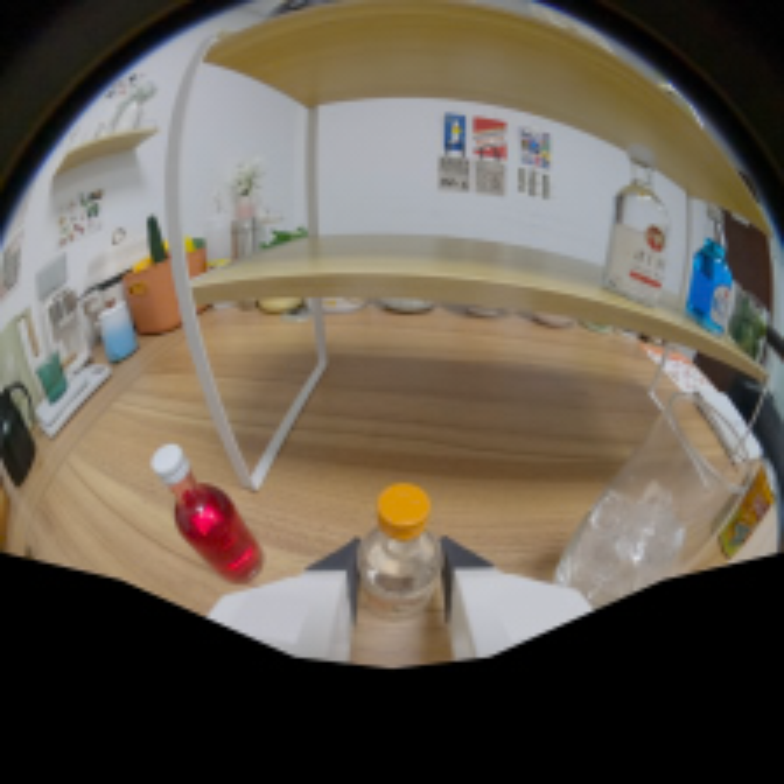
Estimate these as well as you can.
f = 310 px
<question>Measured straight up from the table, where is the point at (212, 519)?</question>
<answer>2.5 inches</answer>
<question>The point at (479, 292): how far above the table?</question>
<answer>6.0 inches</answer>
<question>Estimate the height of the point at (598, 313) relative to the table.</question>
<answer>6.0 inches</answer>
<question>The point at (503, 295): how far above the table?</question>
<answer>6.0 inches</answer>
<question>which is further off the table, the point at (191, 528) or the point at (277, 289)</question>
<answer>the point at (277, 289)</answer>
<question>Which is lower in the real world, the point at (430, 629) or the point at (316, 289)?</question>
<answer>the point at (430, 629)</answer>
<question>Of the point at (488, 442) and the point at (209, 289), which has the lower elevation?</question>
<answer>the point at (488, 442)</answer>
